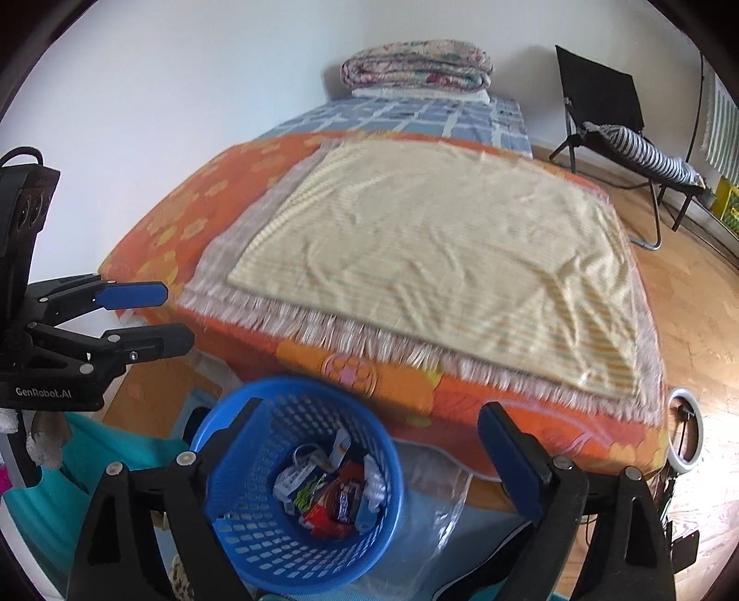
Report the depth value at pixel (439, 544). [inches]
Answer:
14.4
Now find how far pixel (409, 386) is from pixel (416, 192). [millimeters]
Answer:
305
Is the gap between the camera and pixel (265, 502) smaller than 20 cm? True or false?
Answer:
false
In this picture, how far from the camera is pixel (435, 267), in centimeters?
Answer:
31.0
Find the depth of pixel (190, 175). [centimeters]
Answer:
71.3
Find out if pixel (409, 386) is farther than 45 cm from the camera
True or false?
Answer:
false
